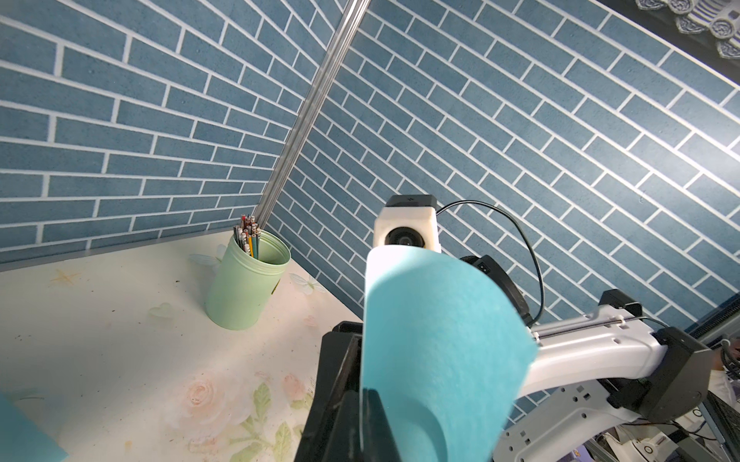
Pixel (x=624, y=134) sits 20.3 inches from the camera.
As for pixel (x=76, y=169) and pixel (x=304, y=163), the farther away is pixel (x=304, y=163).
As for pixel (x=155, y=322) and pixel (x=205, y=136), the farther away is pixel (x=205, y=136).
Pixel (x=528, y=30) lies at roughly 21.0 inches from the camera.
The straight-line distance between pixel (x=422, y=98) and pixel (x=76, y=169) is 26.0 inches.
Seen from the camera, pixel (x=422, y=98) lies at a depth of 24.6 inches.
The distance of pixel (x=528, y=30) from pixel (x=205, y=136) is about 27.2 inches.
